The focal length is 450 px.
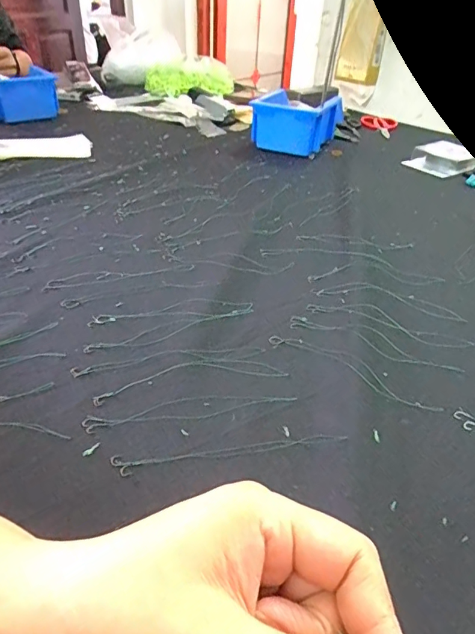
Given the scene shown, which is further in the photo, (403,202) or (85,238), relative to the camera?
(403,202)

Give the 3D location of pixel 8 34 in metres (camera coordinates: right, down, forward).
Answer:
(-0.545, -0.671, 1.075)

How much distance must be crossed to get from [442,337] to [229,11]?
2.615 m

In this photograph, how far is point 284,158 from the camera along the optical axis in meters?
0.782

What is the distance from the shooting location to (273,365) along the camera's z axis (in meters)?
0.372

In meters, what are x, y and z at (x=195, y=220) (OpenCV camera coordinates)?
(-0.054, -0.124, 0.583)

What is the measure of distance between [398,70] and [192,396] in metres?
1.896

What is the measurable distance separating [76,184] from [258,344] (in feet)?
1.400

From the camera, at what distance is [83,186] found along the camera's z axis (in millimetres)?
654

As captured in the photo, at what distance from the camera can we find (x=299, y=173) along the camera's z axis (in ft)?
2.383

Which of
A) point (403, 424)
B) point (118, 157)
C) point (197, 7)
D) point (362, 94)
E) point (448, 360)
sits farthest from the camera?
point (197, 7)

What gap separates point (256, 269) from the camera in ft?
1.599

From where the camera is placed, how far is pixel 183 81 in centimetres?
112.5

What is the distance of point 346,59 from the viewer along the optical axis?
1811 mm

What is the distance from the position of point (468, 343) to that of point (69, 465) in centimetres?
33.9

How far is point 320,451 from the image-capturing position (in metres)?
0.302

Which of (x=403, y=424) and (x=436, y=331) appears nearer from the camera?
(x=403, y=424)

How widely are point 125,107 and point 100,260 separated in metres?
0.720

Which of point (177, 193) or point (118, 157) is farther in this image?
point (118, 157)

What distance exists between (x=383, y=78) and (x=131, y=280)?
1.787 metres

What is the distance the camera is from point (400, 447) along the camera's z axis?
305 millimetres

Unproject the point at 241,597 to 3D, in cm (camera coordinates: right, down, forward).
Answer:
(0.1, 8.8, 14.2)

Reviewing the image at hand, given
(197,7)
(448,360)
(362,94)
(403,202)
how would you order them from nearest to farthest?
1. (448,360)
2. (403,202)
3. (362,94)
4. (197,7)
